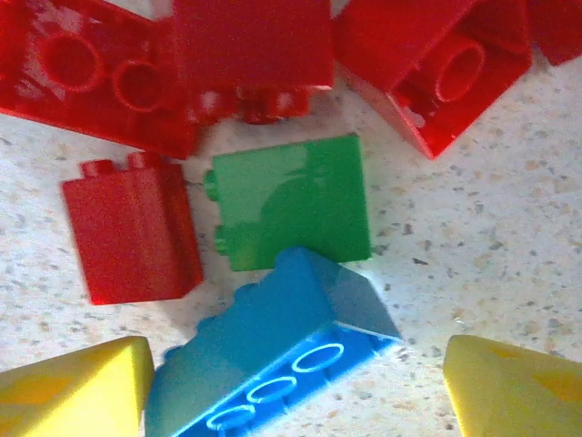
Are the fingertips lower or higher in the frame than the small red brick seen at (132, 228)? lower
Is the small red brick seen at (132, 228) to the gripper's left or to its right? left
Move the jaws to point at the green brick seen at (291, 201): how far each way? left by 2 mm / up by 37 mm
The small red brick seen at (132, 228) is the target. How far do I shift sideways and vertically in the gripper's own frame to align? left by 46 mm / up by 27 mm
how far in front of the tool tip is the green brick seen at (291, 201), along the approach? around 15 mm
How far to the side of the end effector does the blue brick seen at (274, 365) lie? left by 5 mm
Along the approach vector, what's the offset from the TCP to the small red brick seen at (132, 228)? around 20 mm
